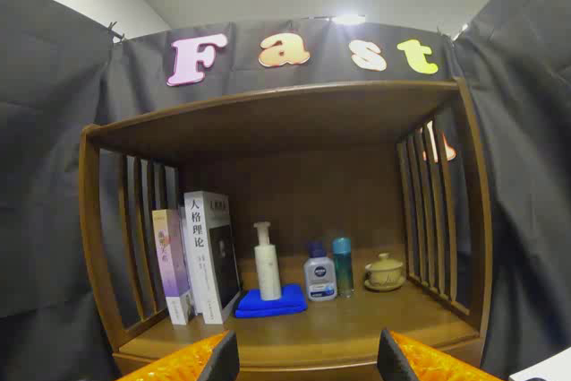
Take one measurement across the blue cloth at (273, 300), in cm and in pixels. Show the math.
Real size: about 12.7 cm
Opposite edges: (237, 305), (304, 297)
Size in the image = sqrt((304 - 237)^2 + (305 - 297)^2) = 67 px
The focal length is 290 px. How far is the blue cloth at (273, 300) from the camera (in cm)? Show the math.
Distance = focal length * real size / size in the image = 290 * 12.7 / 67 = 55.0 cm
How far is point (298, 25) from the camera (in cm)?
141.2
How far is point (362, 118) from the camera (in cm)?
46.5
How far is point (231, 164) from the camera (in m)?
0.672
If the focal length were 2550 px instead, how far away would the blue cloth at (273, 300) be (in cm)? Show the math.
Distance = focal length * real size / size in the image = 2550 * 12.7 / 67 = 483.4 cm
